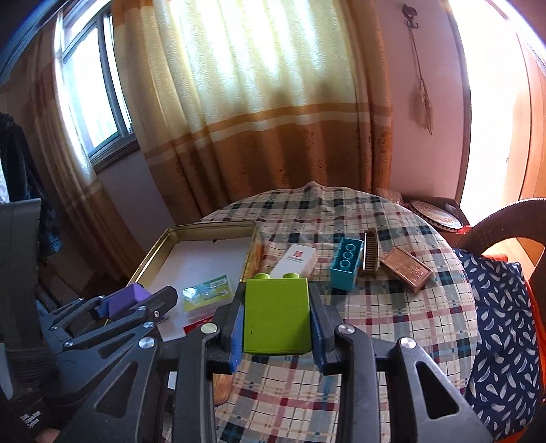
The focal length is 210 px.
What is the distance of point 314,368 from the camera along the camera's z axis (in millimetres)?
191

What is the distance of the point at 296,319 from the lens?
9.1cm

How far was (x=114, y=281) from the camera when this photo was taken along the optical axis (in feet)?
4.08

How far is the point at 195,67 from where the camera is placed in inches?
19.02

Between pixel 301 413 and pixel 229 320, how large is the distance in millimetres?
162

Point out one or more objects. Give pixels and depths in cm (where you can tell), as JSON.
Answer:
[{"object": "round table", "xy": [392, 323], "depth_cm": 20.5}, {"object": "copper box", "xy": [405, 269], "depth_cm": 24.2}, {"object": "teal brick", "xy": [346, 264], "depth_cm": 25.6}, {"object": "white box", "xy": [295, 260], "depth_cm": 29.4}, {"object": "blue patterned cushion", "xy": [502, 323]}, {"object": "tray", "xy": [250, 252], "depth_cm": 29.5}]

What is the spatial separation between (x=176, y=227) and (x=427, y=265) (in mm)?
445

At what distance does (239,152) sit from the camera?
0.72m

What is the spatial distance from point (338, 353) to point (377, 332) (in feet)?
0.59

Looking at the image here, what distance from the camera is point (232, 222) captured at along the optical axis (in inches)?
14.36

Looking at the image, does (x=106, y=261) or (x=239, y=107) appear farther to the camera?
(x=106, y=261)

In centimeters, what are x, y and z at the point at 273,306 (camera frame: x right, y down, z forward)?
(-0.1, 3.4, 9.5)

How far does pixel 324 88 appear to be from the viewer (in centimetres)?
57.8

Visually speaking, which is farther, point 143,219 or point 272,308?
point 143,219

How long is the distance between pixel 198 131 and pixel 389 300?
74.2 centimetres

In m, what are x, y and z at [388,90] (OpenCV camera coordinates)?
(0.338, -0.432, 0.448)

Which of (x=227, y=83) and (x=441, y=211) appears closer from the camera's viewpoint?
(x=227, y=83)

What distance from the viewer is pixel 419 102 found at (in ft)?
1.79
